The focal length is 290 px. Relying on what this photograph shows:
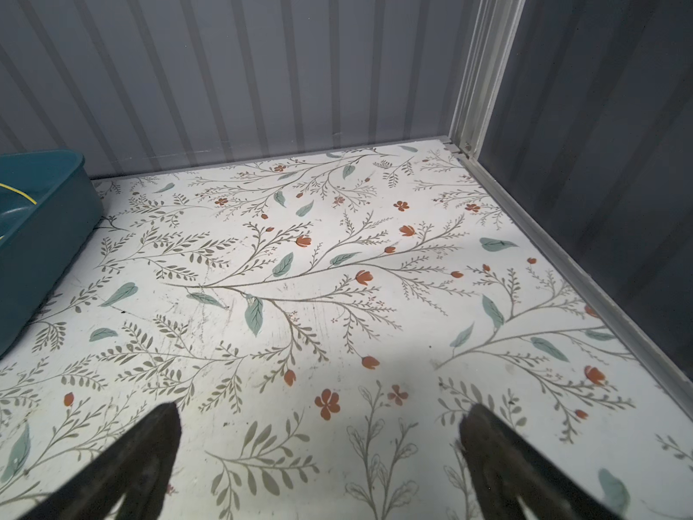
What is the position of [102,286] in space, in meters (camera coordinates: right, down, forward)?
(-0.230, 0.024, 0.254)

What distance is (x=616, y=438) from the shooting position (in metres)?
0.18

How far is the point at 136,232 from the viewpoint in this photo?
304 millimetres

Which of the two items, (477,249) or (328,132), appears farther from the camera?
(328,132)

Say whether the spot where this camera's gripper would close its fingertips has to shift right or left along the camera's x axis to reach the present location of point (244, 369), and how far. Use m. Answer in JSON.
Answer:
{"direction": "left", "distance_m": 0.065}

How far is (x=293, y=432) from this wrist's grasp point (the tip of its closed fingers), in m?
0.10

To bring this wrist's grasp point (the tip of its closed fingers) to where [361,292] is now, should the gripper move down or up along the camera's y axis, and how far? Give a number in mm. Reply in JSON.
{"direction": "up", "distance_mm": 22}

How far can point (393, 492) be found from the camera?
16.2cm

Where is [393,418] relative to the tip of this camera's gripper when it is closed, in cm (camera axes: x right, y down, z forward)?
(3.7, 4.4, 9.2)

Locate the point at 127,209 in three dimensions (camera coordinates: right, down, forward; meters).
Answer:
(-0.269, -0.058, 0.333)

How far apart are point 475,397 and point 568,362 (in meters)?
0.07

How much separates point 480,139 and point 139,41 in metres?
0.47

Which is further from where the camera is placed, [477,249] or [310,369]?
[477,249]

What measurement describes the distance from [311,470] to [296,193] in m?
0.27

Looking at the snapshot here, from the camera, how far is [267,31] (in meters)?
0.34

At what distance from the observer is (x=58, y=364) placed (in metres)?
0.20

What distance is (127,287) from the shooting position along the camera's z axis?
25.3 cm

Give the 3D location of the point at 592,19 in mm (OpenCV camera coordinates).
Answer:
(220, -203, 280)

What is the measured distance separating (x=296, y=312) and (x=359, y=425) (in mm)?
92

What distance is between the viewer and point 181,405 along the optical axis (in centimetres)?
18.8

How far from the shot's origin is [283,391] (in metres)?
0.20

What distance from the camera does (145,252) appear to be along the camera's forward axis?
0.28m

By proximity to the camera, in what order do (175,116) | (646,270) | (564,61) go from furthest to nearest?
(175,116) > (564,61) > (646,270)

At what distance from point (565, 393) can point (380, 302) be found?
0.420 ft

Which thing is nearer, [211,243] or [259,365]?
[259,365]

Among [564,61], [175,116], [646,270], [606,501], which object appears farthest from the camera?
[175,116]

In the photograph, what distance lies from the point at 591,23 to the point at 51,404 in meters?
0.53
